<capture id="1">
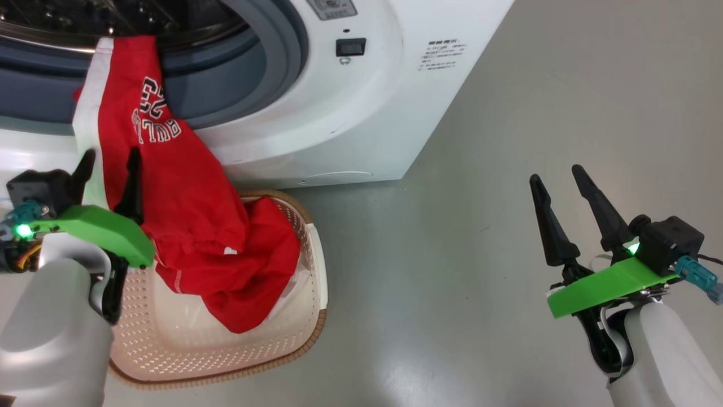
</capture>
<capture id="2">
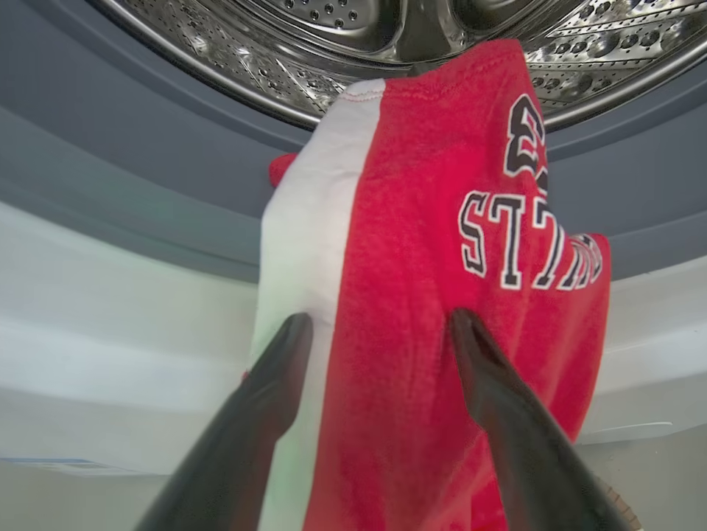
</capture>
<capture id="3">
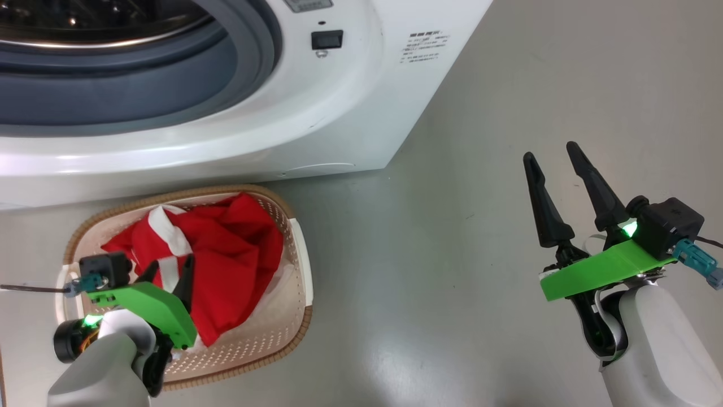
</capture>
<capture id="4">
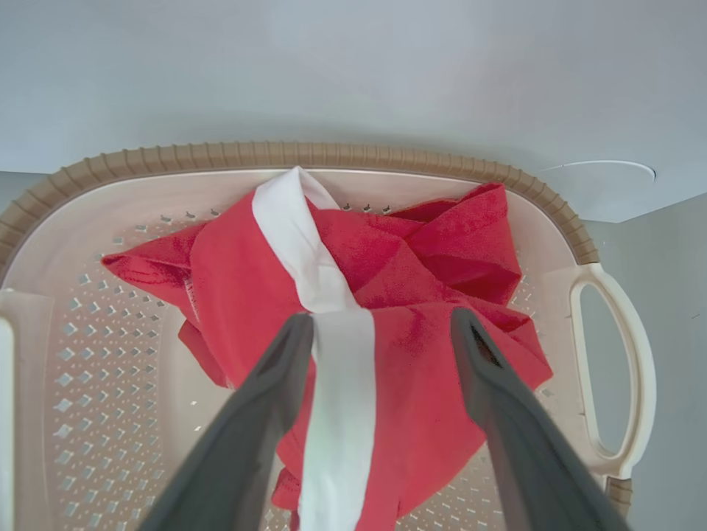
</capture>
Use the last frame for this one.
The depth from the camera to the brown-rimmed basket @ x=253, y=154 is 0.17 m.
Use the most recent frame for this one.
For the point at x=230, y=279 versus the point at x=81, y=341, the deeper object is the point at x=81, y=341.
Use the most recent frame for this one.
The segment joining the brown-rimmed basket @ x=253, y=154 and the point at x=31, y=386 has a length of 0.15 m.
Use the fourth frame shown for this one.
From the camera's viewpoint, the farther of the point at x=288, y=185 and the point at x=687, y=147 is the point at x=687, y=147.
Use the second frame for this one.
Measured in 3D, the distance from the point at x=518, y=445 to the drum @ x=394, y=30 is 0.37 m.
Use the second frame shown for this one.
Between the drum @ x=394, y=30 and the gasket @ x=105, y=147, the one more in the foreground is the gasket.
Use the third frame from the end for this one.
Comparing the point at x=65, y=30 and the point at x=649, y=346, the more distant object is the point at x=649, y=346.
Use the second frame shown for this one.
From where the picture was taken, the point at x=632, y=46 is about 0.24 m away.
